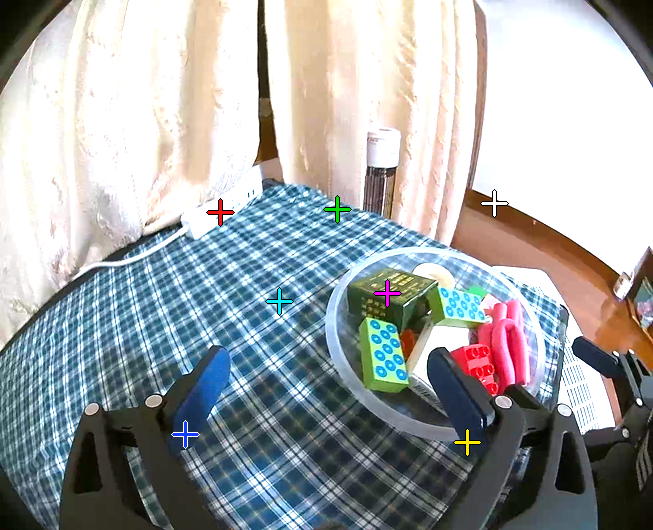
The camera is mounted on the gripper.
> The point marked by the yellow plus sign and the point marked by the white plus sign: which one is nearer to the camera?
the point marked by the yellow plus sign
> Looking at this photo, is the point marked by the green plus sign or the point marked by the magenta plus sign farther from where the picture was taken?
the point marked by the green plus sign
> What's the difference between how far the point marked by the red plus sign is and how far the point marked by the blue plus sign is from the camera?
354 mm
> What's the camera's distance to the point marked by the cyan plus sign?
274 mm
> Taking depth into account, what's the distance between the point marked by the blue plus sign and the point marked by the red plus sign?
418 mm
